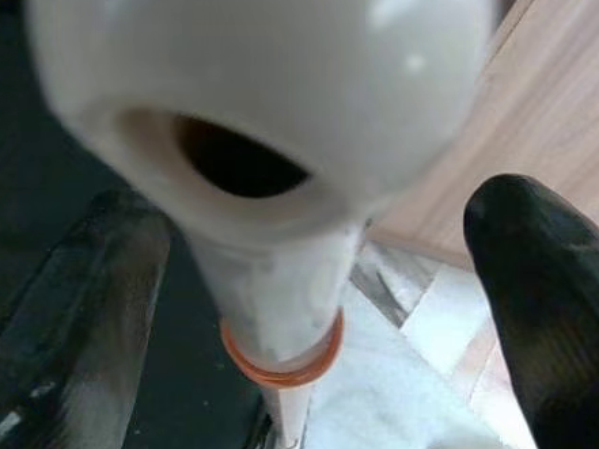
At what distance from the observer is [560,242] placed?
3.02 inches

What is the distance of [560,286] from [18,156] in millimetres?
433

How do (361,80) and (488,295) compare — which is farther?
(488,295)

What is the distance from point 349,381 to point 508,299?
2.605 feet

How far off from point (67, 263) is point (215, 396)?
307 mm

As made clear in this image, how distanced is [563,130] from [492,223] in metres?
0.718

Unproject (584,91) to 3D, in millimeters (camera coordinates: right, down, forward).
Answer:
(350, -163, 677)

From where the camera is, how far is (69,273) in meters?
0.068

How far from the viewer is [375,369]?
0.873m

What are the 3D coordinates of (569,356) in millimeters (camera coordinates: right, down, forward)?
(34, 17, 72)

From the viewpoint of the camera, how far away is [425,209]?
2.875ft

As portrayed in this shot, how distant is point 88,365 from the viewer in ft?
0.211

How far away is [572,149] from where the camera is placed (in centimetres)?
74.8

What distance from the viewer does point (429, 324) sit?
37.71 inches

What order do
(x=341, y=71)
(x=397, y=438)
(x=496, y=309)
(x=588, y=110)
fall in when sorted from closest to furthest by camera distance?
(x=341, y=71), (x=496, y=309), (x=588, y=110), (x=397, y=438)

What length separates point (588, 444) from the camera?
0.069m

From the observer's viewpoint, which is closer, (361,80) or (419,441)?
(361,80)

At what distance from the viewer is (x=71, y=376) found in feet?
0.196

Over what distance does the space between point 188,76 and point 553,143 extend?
0.771 metres

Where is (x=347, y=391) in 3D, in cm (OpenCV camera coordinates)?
(7.1, 24.8, 83.8)

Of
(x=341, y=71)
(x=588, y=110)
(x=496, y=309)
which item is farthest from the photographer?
(x=588, y=110)

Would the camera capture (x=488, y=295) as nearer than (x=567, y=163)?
Yes

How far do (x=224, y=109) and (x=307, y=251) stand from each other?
0.83 inches
